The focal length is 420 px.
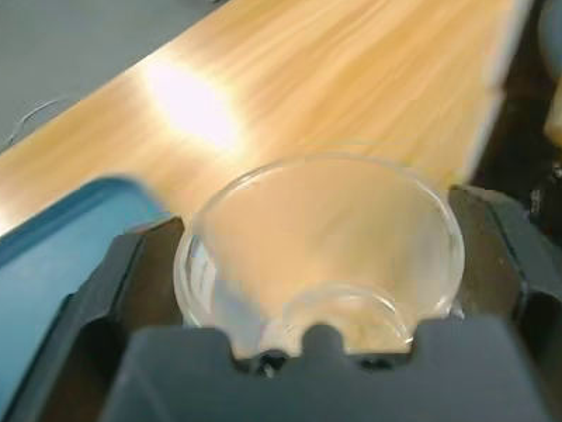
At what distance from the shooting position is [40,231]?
13.08 inches

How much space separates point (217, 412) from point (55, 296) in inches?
11.82

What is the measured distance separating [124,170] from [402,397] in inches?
13.65

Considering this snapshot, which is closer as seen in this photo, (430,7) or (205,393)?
(205,393)

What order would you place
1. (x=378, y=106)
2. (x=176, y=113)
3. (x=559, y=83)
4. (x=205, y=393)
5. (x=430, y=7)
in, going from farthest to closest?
(x=430, y=7) > (x=176, y=113) > (x=378, y=106) > (x=559, y=83) > (x=205, y=393)

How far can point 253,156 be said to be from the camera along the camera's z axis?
348 mm

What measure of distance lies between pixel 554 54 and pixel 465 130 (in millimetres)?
178

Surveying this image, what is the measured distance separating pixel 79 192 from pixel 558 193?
32.7 cm

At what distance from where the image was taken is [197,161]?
354 mm

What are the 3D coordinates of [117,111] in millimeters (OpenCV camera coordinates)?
(-147, -88, 396)

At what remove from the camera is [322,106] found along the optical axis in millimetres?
367

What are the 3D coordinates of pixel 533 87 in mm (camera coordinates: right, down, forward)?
(111, -54, 179)

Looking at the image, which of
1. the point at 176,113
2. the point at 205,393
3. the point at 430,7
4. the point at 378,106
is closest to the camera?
the point at 205,393

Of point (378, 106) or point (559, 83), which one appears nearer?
point (559, 83)

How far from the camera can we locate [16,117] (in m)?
1.584

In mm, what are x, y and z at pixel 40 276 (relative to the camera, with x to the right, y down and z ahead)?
(-175, 48, 315)

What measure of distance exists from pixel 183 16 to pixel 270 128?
160.3 centimetres

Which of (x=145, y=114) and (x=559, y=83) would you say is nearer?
(x=559, y=83)

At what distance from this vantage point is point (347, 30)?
16.29 inches

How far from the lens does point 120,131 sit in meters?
0.383

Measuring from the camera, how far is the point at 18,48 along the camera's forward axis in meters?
1.788

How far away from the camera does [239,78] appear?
399 millimetres

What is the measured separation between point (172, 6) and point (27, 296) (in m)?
1.751
